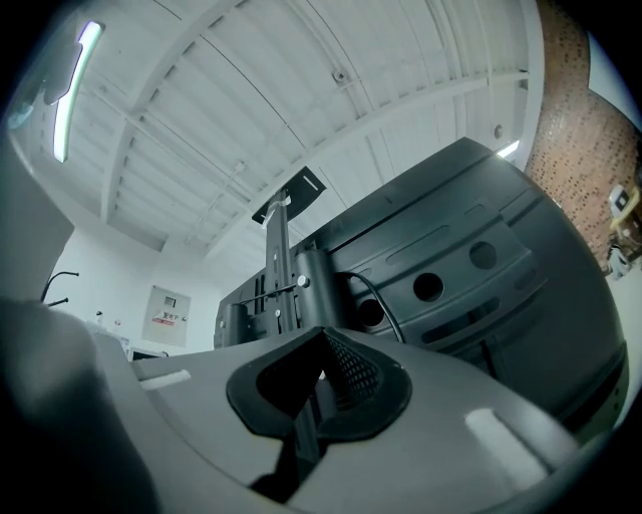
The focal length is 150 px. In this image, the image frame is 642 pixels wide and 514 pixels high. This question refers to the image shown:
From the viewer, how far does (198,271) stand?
1.67m

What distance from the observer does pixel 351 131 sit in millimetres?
1077

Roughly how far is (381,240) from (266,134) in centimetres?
141.2

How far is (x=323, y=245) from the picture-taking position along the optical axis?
37.5 centimetres

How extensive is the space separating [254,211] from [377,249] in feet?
4.75

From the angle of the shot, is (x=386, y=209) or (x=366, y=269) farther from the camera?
(x=386, y=209)

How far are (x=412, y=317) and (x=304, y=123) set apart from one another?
1.53 metres

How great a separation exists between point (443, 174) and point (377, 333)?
335mm

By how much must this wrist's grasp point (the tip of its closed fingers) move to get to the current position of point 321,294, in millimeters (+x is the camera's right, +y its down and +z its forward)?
(7, -10, 48)

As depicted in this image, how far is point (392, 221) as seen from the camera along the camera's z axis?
274 mm

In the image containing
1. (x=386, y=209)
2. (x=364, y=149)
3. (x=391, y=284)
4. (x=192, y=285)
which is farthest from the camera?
(x=192, y=285)

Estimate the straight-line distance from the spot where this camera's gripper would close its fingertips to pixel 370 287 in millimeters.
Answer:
83

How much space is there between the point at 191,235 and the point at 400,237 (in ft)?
7.74

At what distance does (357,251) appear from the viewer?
0.964ft

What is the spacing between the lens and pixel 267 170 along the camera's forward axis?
4.362ft

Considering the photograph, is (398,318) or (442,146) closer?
(398,318)

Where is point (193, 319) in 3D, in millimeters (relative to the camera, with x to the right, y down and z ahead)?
(-1478, 761, 1339)

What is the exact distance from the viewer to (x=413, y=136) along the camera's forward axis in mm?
1263

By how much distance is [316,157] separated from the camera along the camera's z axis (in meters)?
1.20

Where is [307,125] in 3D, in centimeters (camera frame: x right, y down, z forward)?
(-12.6, -111.4, 108.5)

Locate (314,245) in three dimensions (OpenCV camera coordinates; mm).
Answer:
(-16, -18, 334)

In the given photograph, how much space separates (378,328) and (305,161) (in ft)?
4.77

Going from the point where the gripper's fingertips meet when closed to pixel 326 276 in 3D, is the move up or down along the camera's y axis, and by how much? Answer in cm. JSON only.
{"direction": "up", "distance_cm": 2.7}

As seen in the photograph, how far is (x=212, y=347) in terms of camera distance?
4.493ft

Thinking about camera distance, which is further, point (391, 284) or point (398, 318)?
point (391, 284)

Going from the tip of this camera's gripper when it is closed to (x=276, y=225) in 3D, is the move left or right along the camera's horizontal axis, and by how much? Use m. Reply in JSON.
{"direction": "left", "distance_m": 0.100}

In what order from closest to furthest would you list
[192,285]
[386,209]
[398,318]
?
1. [398,318]
2. [386,209]
3. [192,285]
